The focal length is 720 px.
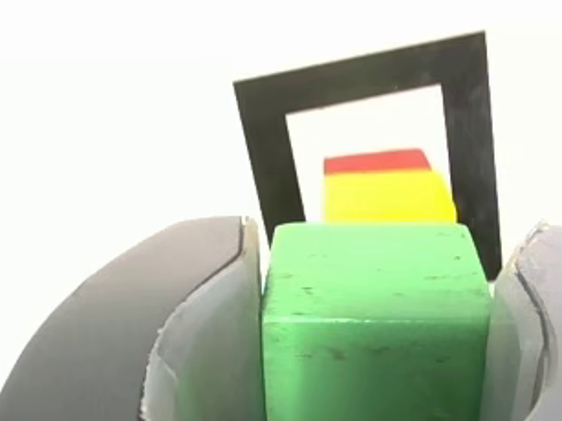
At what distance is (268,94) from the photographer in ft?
0.945

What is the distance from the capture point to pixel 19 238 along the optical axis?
314 mm

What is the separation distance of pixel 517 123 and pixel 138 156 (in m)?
0.152

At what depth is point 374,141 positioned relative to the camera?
0.958ft

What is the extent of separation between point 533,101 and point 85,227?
19.1 centimetres

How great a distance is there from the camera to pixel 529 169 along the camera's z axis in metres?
0.293

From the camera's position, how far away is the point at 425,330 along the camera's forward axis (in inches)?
4.20

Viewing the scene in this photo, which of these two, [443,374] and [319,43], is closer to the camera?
[443,374]

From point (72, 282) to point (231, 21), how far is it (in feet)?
0.445

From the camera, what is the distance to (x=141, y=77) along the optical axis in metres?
0.288

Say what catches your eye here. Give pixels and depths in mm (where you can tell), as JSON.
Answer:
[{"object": "yellow cube", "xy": [389, 194]}, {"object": "red cube", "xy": [374, 161], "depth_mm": 285}, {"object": "green cube", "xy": [374, 354], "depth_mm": 108}]

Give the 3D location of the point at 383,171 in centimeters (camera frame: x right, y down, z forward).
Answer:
(3.7, -1.4, 26.4)

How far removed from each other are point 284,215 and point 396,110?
2.44 inches

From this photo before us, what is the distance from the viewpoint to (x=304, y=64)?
0.284 meters

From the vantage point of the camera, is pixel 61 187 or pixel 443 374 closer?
pixel 443 374

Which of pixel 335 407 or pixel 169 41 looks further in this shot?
pixel 169 41

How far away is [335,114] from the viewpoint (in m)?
0.289

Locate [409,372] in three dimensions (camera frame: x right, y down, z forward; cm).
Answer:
(2.0, 2.5, 10.8)
